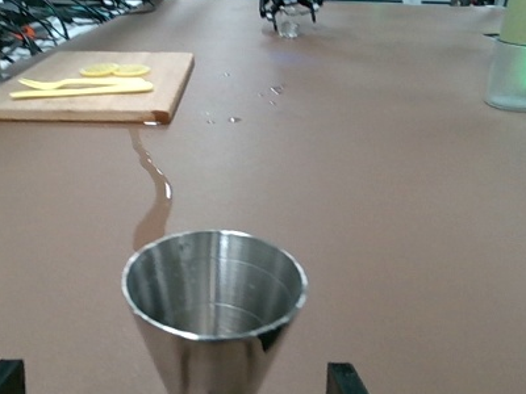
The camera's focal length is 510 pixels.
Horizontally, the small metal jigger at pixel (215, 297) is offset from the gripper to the right.
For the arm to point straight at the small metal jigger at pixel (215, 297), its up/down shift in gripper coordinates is 2.1 cm up.
